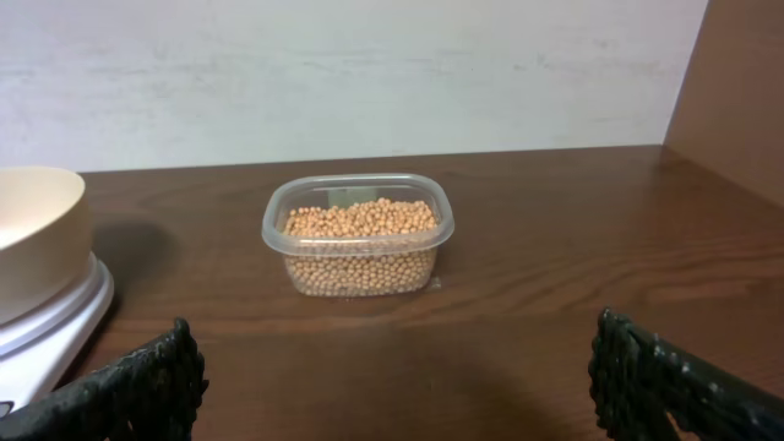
To center the gripper on the bowl at x=50, y=244, go left or right? Answer: Left.
To center the gripper on the scale at x=44, y=336, go left or right? Answer: Left.
How far forward of the tool tip is the scale at x=44, y=336, along the tool axis? Round it. Answer: ~15 cm.
